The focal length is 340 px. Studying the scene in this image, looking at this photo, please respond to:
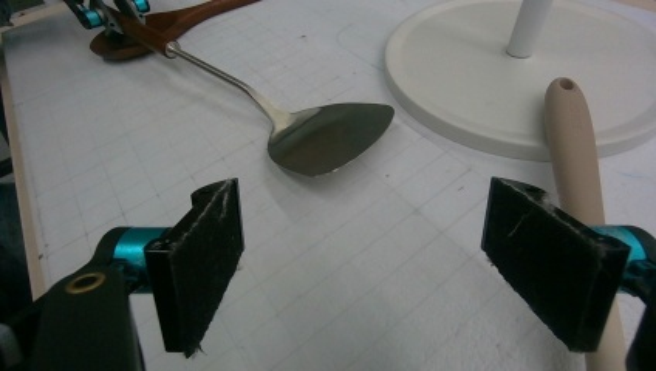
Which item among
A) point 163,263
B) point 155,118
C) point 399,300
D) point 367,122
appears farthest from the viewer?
point 155,118

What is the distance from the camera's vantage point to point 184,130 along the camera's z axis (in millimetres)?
261

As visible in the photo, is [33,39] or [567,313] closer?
[567,313]

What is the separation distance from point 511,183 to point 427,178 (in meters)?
0.118

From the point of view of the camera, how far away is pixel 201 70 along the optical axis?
31.3 cm

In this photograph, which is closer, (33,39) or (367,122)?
(367,122)

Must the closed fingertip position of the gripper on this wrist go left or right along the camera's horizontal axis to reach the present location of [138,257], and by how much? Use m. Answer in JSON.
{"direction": "left", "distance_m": 0.049}

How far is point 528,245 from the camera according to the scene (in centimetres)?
8.2

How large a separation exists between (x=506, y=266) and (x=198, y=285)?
0.258 ft

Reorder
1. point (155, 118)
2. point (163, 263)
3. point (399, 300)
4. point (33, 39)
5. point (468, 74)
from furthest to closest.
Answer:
1. point (33, 39)
2. point (155, 118)
3. point (468, 74)
4. point (399, 300)
5. point (163, 263)

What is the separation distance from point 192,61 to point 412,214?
0.243 metres

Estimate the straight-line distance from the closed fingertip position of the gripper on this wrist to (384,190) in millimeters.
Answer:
97

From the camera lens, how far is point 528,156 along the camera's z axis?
0.207 m

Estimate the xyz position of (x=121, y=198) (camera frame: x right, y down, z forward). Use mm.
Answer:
(-139, 9, 224)

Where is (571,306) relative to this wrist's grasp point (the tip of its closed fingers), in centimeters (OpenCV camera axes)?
(4.3, 1.9, -4.2)

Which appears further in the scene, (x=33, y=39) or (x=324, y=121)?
(x=33, y=39)

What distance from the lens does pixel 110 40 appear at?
0.336 meters

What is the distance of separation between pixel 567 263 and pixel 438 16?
0.299 metres

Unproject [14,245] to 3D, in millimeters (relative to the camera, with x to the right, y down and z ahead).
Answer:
(-275, 53, 293)

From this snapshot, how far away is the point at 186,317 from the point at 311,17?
353 mm

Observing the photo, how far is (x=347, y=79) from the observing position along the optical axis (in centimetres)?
28.1

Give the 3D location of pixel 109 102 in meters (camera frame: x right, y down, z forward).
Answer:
(-0.194, -0.073, 0.296)

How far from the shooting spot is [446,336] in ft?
0.499

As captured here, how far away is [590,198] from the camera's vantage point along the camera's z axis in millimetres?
159

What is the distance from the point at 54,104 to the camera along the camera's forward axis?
0.302 metres

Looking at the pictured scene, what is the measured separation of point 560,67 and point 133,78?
0.362m

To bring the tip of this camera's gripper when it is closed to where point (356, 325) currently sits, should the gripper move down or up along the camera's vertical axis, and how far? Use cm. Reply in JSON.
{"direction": "down", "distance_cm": 6.0}
